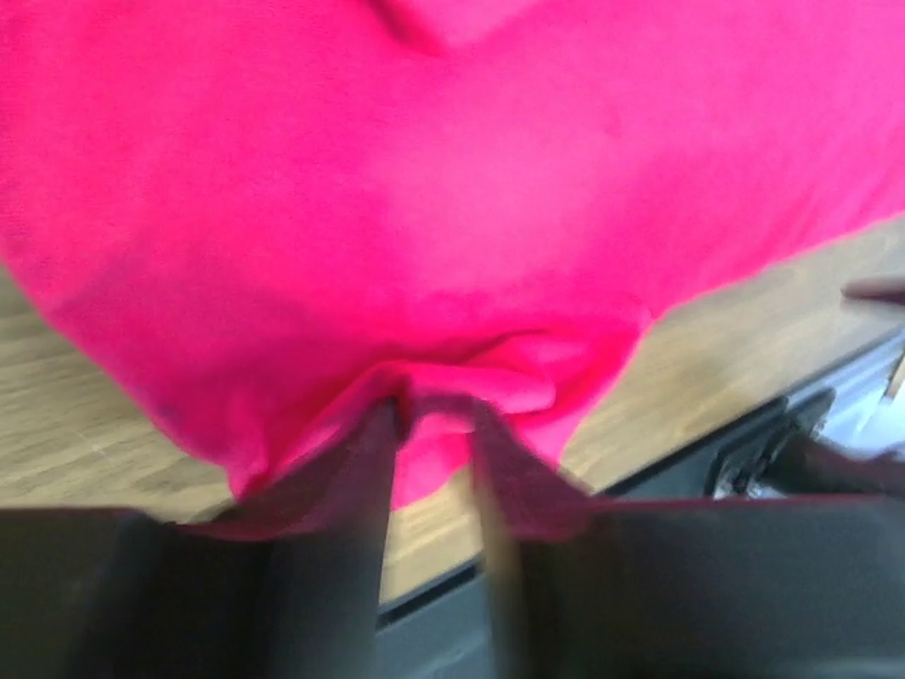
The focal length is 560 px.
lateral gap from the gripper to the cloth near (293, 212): 4 centimeters to the left.
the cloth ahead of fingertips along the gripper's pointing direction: 4 centimeters.
